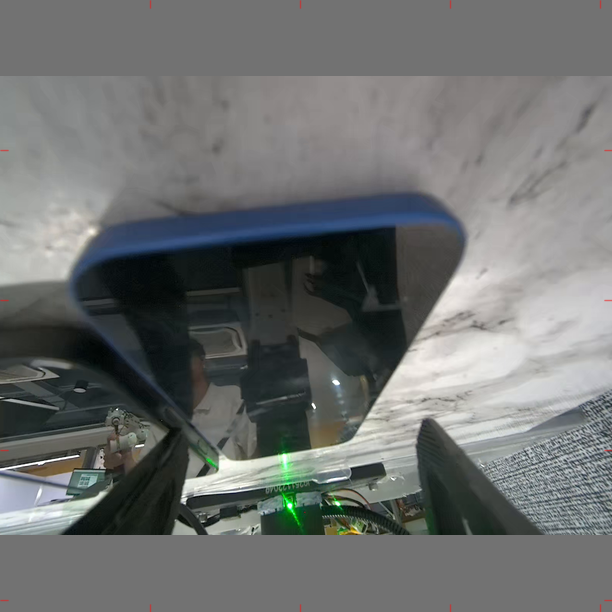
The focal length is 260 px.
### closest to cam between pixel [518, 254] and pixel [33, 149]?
pixel [33, 149]

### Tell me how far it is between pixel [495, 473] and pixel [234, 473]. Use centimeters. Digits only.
42

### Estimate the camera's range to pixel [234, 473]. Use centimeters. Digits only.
20

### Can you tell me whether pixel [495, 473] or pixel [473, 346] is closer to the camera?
pixel [473, 346]

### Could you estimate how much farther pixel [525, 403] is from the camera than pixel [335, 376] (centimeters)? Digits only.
10

